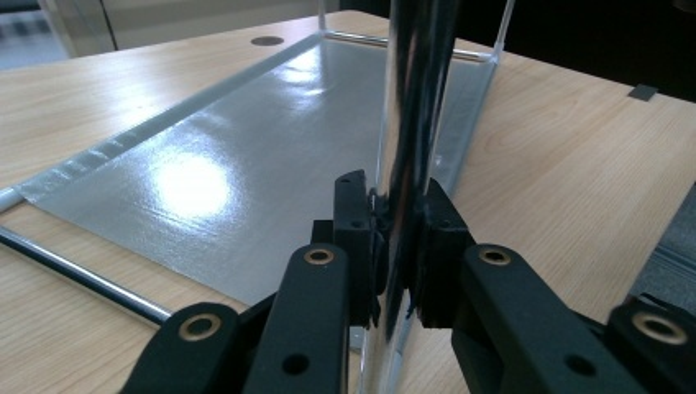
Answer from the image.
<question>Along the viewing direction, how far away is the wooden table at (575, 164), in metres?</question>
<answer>0.290</answer>
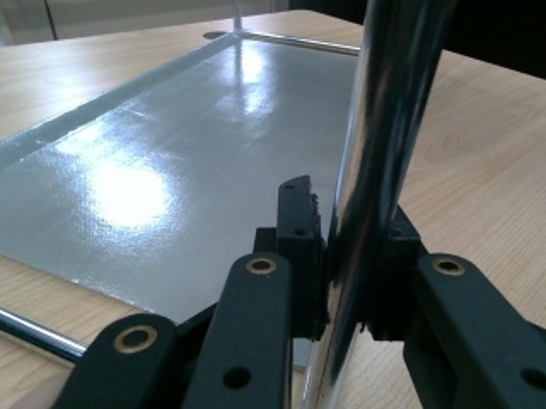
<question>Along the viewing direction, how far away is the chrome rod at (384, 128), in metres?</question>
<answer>0.059</answer>
